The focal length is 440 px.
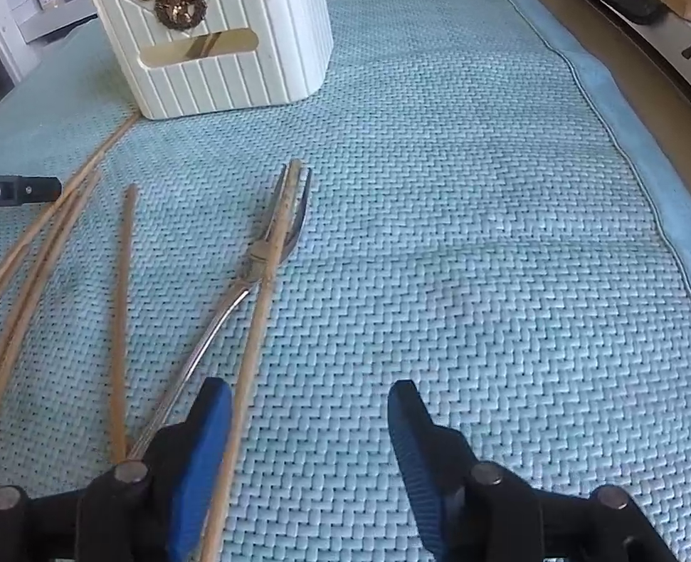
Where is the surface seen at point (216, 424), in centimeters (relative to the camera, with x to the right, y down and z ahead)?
(-3.1, 3.5, 9.9)

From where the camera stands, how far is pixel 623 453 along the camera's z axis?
14.0 cm

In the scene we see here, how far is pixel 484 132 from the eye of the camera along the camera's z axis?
265mm

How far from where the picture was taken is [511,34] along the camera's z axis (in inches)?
13.93

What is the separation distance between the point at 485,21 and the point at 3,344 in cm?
49.9

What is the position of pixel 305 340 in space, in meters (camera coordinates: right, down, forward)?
(-0.017, 0.026, 0.190)

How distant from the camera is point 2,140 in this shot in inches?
14.99

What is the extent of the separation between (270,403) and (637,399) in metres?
0.158

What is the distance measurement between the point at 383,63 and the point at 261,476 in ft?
1.011

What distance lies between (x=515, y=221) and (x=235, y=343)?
0.153 meters

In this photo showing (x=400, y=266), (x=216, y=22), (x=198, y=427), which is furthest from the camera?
(x=216, y=22)

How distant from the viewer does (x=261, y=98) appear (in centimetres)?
30.2

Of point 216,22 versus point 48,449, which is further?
point 216,22

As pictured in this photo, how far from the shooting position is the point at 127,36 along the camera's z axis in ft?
0.845

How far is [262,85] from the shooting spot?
0.291 metres

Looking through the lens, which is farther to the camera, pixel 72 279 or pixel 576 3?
pixel 576 3

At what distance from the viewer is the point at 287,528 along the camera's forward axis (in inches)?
5.58

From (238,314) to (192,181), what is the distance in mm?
107

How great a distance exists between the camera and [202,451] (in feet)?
0.283

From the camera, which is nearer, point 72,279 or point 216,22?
point 72,279

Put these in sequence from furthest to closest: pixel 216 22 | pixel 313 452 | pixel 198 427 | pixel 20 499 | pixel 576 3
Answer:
pixel 576 3, pixel 216 22, pixel 313 452, pixel 198 427, pixel 20 499

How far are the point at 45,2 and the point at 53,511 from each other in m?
1.049

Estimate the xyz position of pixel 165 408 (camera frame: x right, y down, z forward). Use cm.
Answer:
(-7.7, 5.5, 17.2)
